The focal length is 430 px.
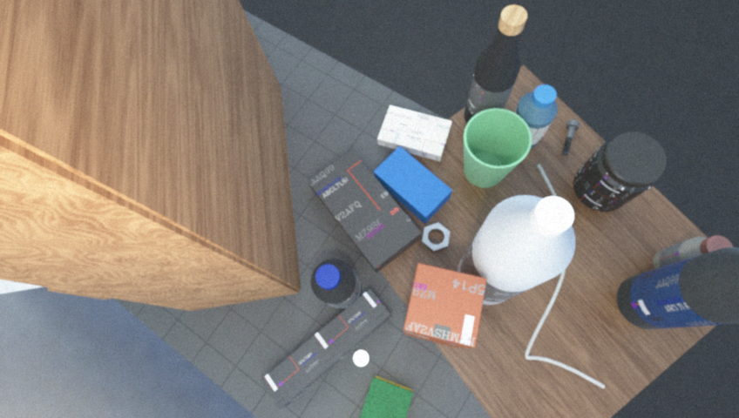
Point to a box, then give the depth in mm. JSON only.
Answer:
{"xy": [325, 349], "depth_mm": 592}

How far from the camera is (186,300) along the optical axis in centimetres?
57.1

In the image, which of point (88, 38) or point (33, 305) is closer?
point (88, 38)

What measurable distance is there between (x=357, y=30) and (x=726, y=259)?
4.539 ft

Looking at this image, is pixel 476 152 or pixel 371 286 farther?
pixel 476 152

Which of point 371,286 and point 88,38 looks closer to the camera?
point 88,38

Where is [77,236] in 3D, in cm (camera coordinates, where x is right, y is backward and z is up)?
(-19.5, -28.7, -1.8)

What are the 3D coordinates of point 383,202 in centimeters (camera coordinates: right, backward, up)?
(2.1, -65.3, 1.0)

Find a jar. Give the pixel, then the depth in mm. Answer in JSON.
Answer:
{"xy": [620, 171], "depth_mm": 556}

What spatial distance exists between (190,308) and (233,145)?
312 mm

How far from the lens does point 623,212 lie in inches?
25.76

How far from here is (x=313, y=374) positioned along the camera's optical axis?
1.913 ft

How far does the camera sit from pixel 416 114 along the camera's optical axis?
2.331 ft

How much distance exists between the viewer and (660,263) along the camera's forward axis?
2.005 ft

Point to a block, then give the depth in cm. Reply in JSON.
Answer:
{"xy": [412, 185], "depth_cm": 65.7}

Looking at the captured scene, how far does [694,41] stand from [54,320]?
6.394 feet

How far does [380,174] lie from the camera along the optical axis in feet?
2.19

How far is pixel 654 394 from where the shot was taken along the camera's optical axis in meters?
1.12

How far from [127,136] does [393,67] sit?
52.43 inches

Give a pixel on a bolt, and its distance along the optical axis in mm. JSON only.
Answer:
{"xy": [571, 129], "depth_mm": 688}

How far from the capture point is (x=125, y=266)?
1.219 feet
